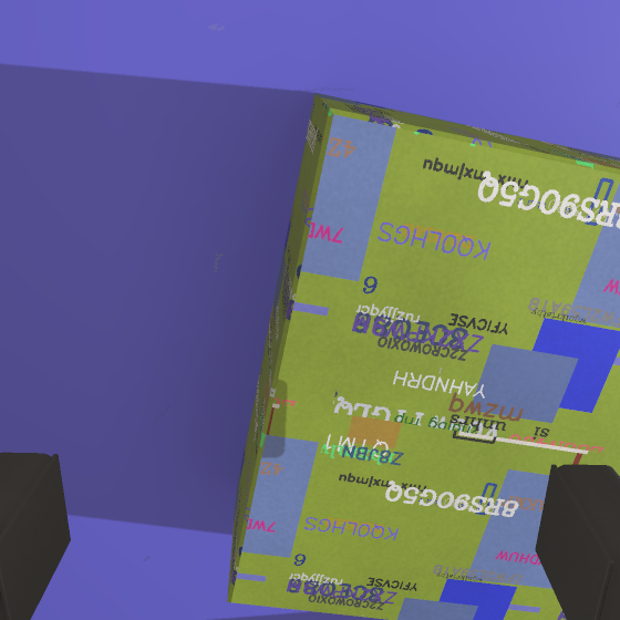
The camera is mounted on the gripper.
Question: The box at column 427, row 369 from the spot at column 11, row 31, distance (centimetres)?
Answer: 10.7 cm

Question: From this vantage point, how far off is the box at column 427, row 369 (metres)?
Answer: 0.117 m

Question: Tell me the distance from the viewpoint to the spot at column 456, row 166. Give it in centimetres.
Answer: 10.3 cm

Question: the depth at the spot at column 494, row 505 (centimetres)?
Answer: 13.1 cm

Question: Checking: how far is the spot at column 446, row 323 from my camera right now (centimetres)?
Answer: 11.4 cm

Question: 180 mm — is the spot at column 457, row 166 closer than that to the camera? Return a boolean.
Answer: true

